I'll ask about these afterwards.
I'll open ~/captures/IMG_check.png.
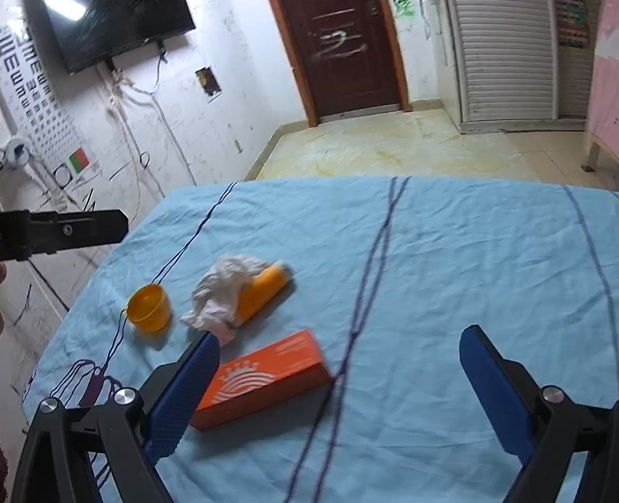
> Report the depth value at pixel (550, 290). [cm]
14.8 centimetres
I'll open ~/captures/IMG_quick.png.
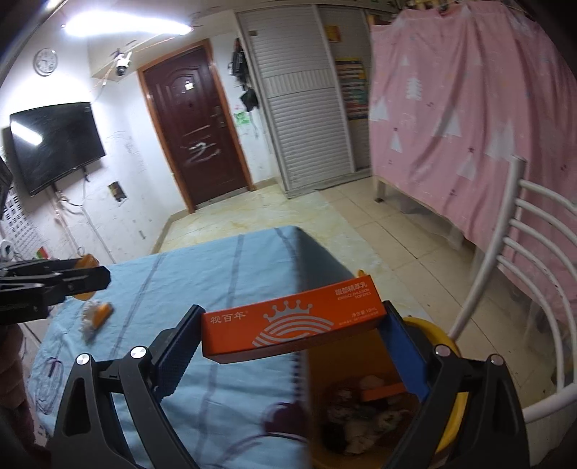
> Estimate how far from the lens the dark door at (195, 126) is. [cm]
212.2 centimetres
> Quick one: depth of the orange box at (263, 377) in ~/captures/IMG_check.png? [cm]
14.8 centimetres
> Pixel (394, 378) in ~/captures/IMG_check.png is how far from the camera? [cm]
15.0 centimetres
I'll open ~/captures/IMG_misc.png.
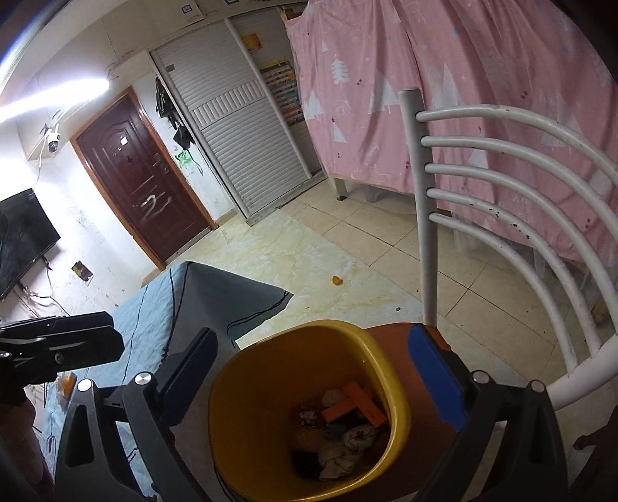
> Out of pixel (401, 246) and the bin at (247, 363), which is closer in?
the bin at (247, 363)
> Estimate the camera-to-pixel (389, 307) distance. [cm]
100.2 centimetres
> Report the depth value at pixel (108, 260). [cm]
182.1 centimetres
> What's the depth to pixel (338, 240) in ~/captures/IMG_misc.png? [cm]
150.2 centimetres
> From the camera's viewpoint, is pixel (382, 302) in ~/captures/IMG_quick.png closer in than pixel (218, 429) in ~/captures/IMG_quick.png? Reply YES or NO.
YES
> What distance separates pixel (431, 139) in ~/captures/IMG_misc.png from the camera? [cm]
22.7 centimetres
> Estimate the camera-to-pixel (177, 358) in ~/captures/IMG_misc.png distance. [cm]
8.4 centimetres
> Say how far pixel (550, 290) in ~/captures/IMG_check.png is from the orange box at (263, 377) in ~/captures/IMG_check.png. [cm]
17.9 centimetres
